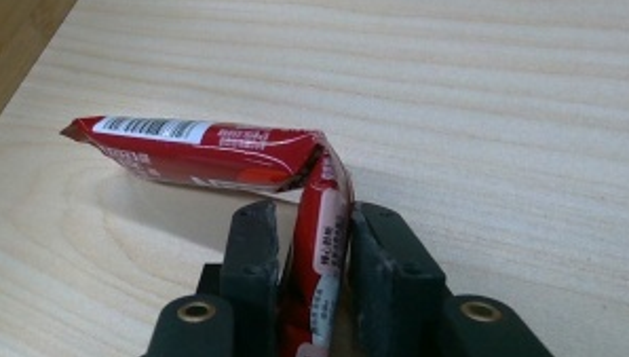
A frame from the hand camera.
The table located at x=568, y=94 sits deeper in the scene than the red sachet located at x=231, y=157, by 46 millimeters.
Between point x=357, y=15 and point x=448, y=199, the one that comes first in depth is point x=448, y=199.
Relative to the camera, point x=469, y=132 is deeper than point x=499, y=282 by 21 millimeters.
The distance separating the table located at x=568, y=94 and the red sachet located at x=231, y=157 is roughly 99 millimeters.
